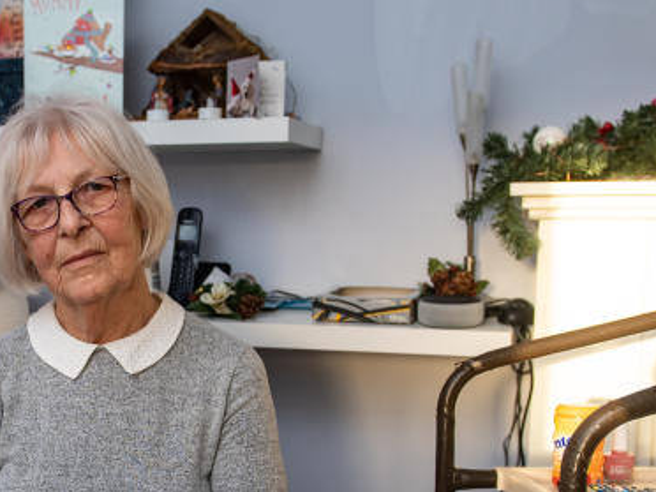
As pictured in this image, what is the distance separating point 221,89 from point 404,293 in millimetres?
533

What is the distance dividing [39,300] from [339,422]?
0.68m

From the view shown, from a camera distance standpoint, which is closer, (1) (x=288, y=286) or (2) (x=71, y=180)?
(2) (x=71, y=180)

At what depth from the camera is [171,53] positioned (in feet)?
7.00

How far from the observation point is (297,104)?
7.32 ft

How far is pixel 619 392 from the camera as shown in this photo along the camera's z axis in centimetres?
179

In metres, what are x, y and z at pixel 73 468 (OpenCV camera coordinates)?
(-0.31, 0.27, 1.28)

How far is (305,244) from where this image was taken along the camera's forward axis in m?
2.23

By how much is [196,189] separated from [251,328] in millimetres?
469

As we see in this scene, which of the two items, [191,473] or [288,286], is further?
[288,286]

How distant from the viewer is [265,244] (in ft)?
7.38

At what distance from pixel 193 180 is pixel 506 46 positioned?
25.9 inches

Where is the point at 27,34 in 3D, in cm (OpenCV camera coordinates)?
(-59, -42, 210)

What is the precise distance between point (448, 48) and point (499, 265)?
42 centimetres

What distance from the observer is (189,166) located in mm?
2280

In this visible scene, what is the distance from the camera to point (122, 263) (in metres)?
1.37

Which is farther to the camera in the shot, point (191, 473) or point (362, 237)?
point (362, 237)

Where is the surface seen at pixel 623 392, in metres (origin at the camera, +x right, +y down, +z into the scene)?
(0.45, 0.23, 1.77)

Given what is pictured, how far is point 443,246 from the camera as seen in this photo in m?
2.18

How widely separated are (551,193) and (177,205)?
0.83m

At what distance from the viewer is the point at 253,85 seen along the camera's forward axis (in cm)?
207
